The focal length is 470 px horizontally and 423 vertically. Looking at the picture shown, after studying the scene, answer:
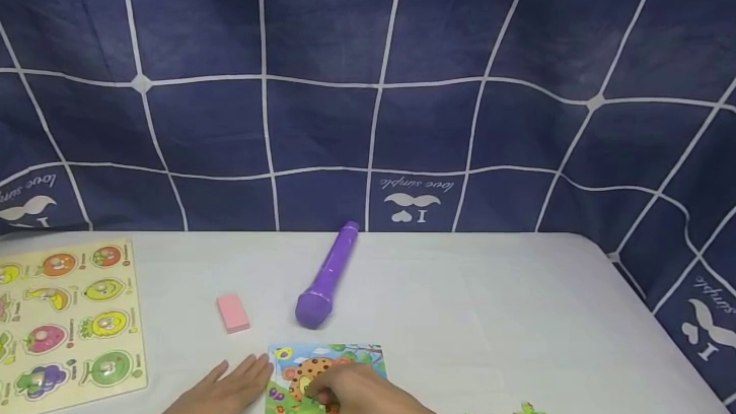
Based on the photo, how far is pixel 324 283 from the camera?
2.105ft

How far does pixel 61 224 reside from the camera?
27.12 inches

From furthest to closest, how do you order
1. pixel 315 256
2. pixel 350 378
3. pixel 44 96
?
pixel 315 256
pixel 44 96
pixel 350 378

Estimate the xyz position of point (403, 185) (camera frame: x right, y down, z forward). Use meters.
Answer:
(0.054, -0.037, 0.756)

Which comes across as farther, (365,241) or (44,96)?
(365,241)

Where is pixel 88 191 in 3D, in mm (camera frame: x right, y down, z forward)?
(-442, -28, 697)

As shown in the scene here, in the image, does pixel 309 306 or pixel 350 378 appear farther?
pixel 309 306

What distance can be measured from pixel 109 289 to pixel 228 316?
0.593 feet

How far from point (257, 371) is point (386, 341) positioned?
7.03 inches

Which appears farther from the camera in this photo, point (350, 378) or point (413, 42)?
point (413, 42)

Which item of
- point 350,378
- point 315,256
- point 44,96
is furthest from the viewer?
point 315,256

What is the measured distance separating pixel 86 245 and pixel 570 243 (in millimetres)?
824

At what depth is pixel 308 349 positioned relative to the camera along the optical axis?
59.0 cm

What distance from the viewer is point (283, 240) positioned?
31.89 inches

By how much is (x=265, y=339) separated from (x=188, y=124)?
333mm

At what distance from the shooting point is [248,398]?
19.57 inches

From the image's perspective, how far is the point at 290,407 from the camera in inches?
20.17

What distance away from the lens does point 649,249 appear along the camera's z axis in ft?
2.579

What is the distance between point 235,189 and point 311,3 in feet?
1.014

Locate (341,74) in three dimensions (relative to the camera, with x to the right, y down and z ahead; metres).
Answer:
(-0.036, -0.185, 0.605)

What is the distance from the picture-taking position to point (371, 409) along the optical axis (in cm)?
43.4

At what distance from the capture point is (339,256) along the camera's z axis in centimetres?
70.1

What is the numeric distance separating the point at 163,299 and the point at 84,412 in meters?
0.185
